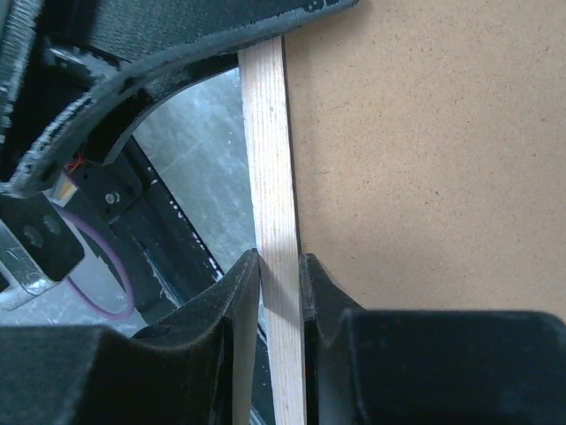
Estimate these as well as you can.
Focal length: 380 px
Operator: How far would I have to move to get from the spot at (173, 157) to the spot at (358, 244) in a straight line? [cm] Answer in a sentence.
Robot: The spot at (358, 244) lies at a distance from the spot at (173, 157) of about 23.2 centimetres.
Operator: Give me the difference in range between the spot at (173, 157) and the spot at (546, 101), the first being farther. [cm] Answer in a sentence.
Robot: The depth gap between the spot at (546, 101) and the farther spot at (173, 157) is 20.0 centimetres.
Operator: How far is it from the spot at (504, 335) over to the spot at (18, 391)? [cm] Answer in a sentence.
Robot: The distance of the spot at (504, 335) from the spot at (18, 391) is about 4.0 centimetres.
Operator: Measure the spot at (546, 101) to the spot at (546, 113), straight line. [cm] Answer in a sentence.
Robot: A straight line from the spot at (546, 101) to the spot at (546, 113) would be 0.5 centimetres long.
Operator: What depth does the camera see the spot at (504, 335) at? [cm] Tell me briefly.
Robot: The depth of the spot at (504, 335) is 3.2 centimetres.
